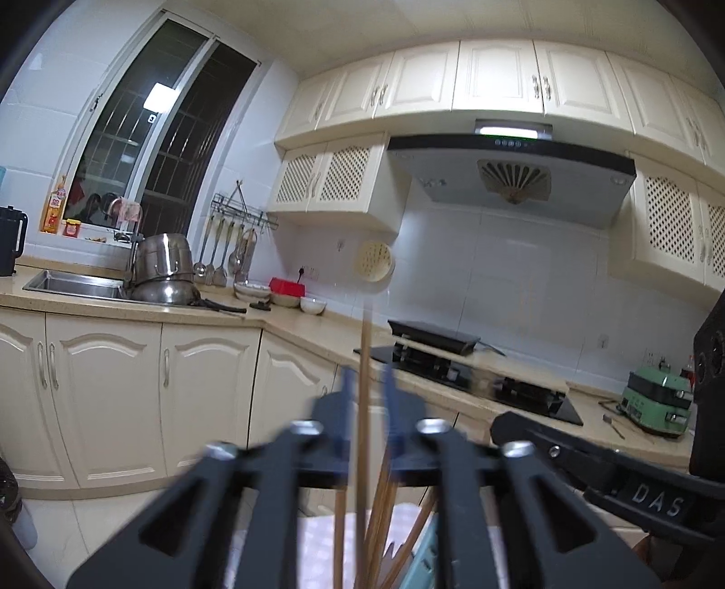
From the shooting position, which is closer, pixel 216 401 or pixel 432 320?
pixel 216 401

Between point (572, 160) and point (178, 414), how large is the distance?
1.58 metres

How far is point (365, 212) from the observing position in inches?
46.88

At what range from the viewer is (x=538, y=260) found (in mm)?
1058

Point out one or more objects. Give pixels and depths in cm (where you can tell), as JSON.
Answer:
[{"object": "green appliance", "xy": [657, 403]}, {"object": "black stove", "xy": [521, 390], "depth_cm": 79.7}, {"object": "sink", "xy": [73, 283]}]

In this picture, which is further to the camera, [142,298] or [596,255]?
[596,255]

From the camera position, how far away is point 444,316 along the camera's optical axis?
50.31 inches

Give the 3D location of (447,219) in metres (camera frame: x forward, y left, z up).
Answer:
(1.305, -0.407, 0.419)

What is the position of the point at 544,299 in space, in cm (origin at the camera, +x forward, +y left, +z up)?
(103.5, -77.7, 1.6)

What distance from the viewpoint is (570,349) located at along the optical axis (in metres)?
0.95

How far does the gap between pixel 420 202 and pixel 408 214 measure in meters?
0.09

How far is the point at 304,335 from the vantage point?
39.45 inches

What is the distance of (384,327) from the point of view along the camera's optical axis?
4.741 ft

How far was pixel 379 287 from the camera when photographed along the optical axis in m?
1.48

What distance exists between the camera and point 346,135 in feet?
4.15

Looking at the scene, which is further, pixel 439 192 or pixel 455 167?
pixel 439 192

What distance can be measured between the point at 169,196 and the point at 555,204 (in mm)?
1884

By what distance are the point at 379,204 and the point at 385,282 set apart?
16.45 inches
